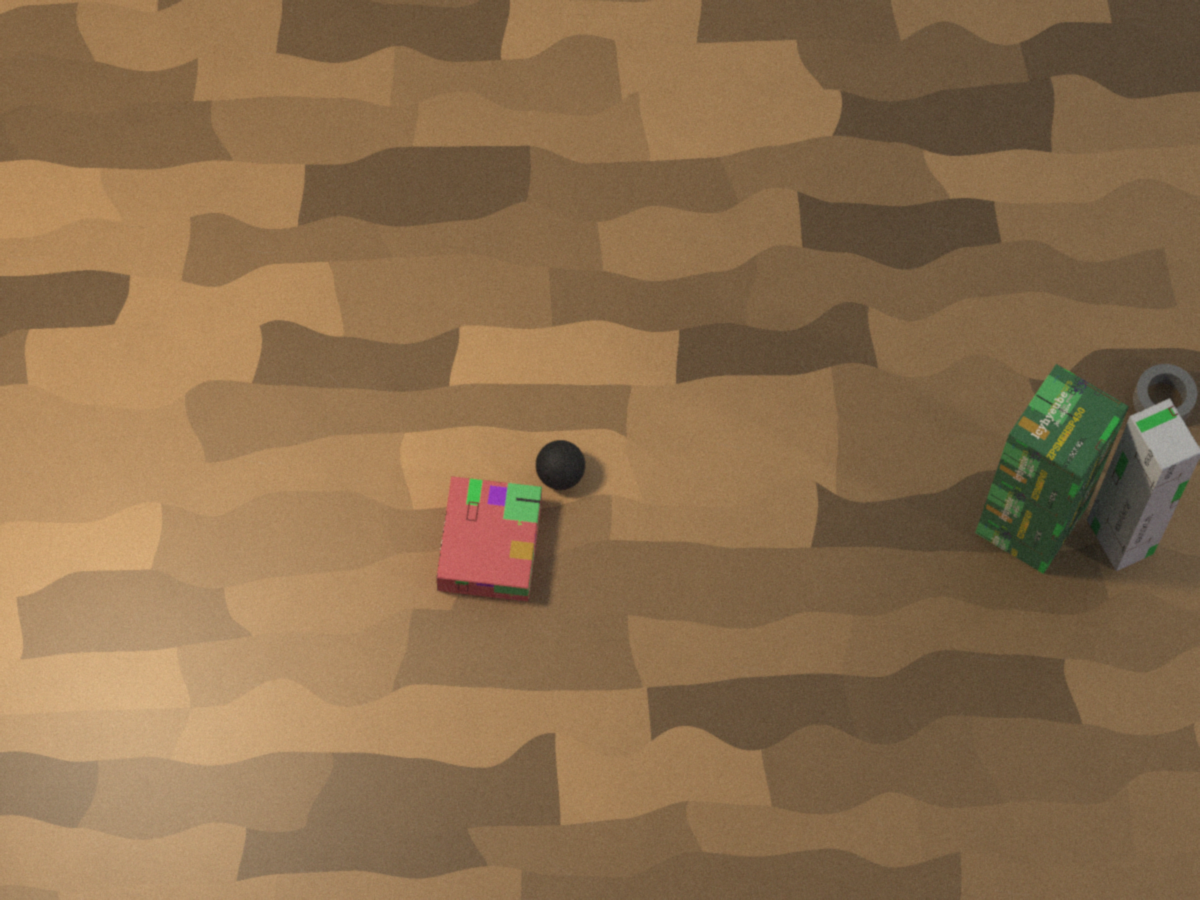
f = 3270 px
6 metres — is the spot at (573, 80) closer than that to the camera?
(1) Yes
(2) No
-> 1
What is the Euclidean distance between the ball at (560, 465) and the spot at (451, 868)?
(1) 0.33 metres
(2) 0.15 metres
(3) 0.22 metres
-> 1
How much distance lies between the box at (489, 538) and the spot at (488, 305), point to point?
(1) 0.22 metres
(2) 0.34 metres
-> 1
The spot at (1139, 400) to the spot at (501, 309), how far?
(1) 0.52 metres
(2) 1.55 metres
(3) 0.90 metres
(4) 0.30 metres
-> 1
